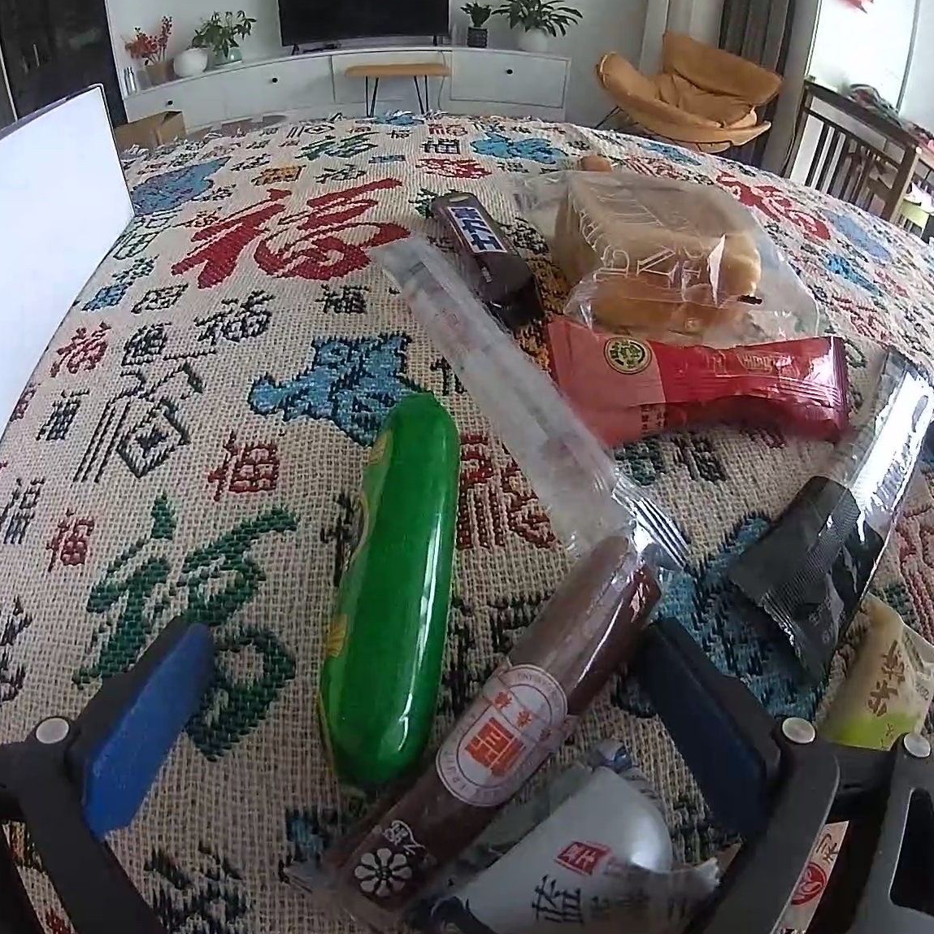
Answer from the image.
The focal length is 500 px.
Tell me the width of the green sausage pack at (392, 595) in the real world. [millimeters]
23 mm
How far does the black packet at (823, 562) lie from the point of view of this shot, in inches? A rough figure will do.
4 in
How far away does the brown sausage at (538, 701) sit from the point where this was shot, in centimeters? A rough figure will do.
8 cm
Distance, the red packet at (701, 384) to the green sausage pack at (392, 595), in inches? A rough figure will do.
4 in
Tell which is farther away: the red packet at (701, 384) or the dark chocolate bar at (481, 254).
the dark chocolate bar
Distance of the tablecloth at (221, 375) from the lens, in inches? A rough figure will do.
6 in
